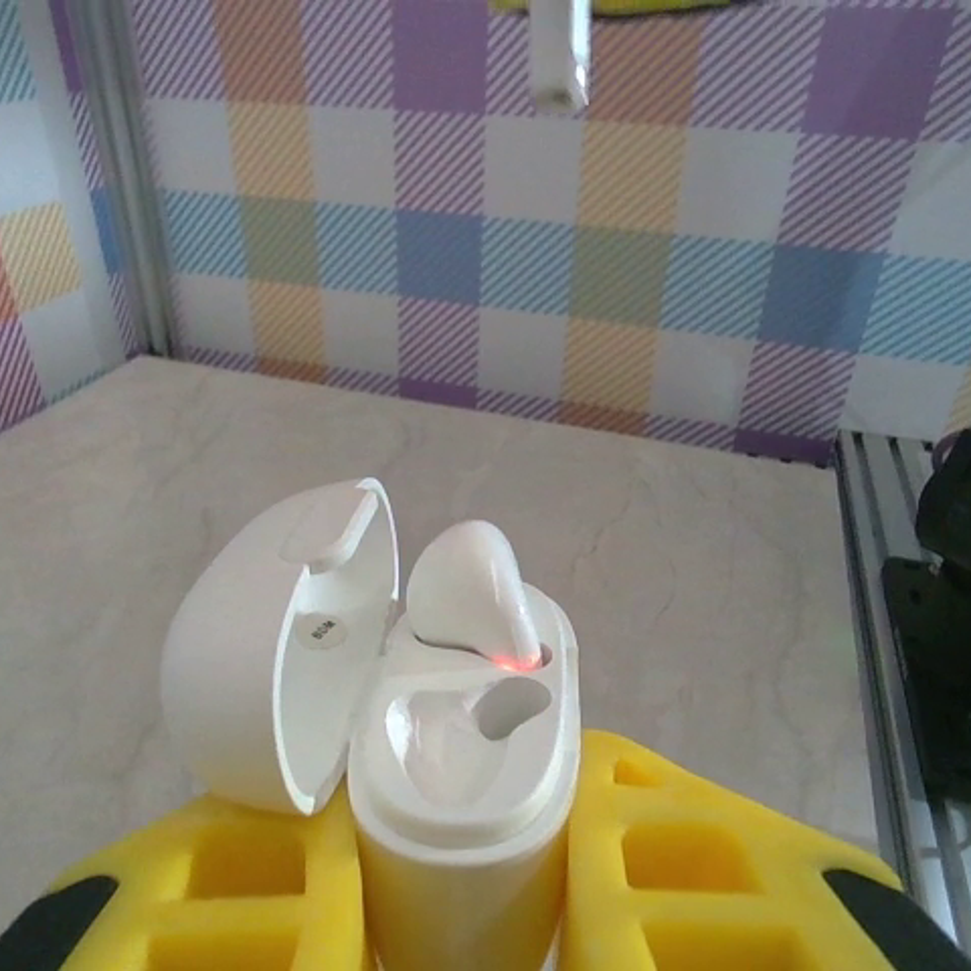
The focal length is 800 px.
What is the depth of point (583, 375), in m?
0.795
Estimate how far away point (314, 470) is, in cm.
65.9
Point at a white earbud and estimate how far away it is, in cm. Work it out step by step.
Position in the image: (468, 605)
Endpoints: (409, 620), (522, 588)
Apparent size = √((522 − 409)² + (620 − 588)²) = 117 px
True size ≈ 1.3 cm
Distance from the camera = focal length × true size / apparent size = 800 × 1.3 / 117 = 8.9 cm
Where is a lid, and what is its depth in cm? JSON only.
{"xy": [276, 638], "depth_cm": 6.3}
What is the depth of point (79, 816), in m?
0.376
